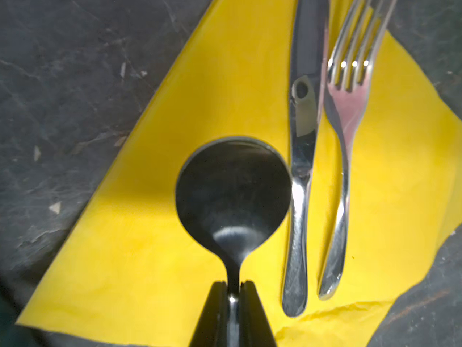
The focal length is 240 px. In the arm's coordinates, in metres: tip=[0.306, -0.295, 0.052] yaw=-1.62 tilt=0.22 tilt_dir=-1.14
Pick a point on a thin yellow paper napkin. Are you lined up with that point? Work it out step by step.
Thin yellow paper napkin: pixel (129, 277)
Spot straight below the gripper: (213, 233)
Gap right in the picture ≈ -0.044 m
Gap up in the picture ≈ -0.016 m
Picture right, in the arm's axes = (cos(yaw), sin(yaw)) = (cos(-1.62), sin(-1.62)) = (-0.049, -0.999)
Picture up, in the arm's axes = (-sin(yaw), cos(yaw)) = (0.999, -0.049)
Move = gap right × picture right + gap up × picture up = -0.044 × (-0.049, -0.999) + (-0.016) × (0.999, -0.049) = (-0.014, 0.045) m
Target = tip + move = (0.306, -0.295) + (-0.014, 0.045) = (0.292, -0.250) m
Distance to move = √((-0.014)² + 0.045²) = 0.047 m
Lined up (within 0.02 m)? 0.047 ≥ 0.02, so no
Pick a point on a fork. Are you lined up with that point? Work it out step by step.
Fork: pixel (349, 74)
Spot straight below the gripper: (213, 233)
Gap right in the picture ≈ 0.062 m
Gap up in the picture ≈ 0.075 m
Picture right, in the arm's axes = (cos(yaw), sin(yaw)) = (cos(-1.62), sin(-1.62)) = (-0.049, -0.999)
Picture up, in the arm's axes = (-sin(yaw), cos(yaw)) = (0.999, -0.049)
Move = gap right × picture right + gap up × picture up = 0.062 × (-0.049, -0.999) + 0.075 × (0.999, -0.049) = (0.072, -0.066) m
Target = tip + move = (0.306, -0.295) + (0.072, -0.066) = (0.378, -0.361) m
Distance to move = √(0.072² + (-0.066)²) = 0.098 m
Lined up (within 0.02 m)? 0.098 ≥ 0.02, so no
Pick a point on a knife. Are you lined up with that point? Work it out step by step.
Knife: pixel (308, 50)
Spot straight below the gripper: (213, 233)
Gap right in the picture ≈ 0.042 m
Gap up in the picture ≈ 0.084 m
Picture right, in the arm's axes = (cos(yaw), sin(yaw)) = (cos(-1.62), sin(-1.62)) = (-0.049, -0.999)
Picture up, in the arm's axes = (-sin(yaw), cos(yaw)) = (0.999, -0.049)
Move = gap right × picture right + gap up × picture up = 0.042 × (-0.049, -0.999) + 0.084 × (0.999, -0.049) = (0.082, -0.046) m
Target = tip + move = (0.306, -0.295) + (0.082, -0.046) = (0.388, -0.341) m
Distance to move = √(0.082² + (-0.046)²) = 0.094 m
Lined up (within 0.02 m)? 0.094 ≥ 0.02, so no
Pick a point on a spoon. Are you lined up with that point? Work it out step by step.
Spoon: pixel (216, 219)
Spot straight below the gripper: (213, 233)
Gap right in the picture ≈ -0.004 m
Gap up in the picture ≈ 0.033 m
Picture right, in the arm's axes = (cos(yaw), sin(yaw)) = (cos(-1.62), sin(-1.62)) = (-0.049, -0.999)
Picture up, in the arm's axes = (-sin(yaw), cos(yaw)) = (0.999, -0.049)
Move = gap right × picture right + gap up × picture up = -0.004 × (-0.049, -0.999) + 0.033 × (0.999, -0.049) = (0.033, 0.002) m
Target = tip + move = (0.306, -0.295) + (0.033, 0.002) = (0.339, -0.293) m
Distance to move = √(0.033² + 0.002²) = 0.033 m
Lined up (within 0.02 m)? 0.033 ≥ 0.02, so no
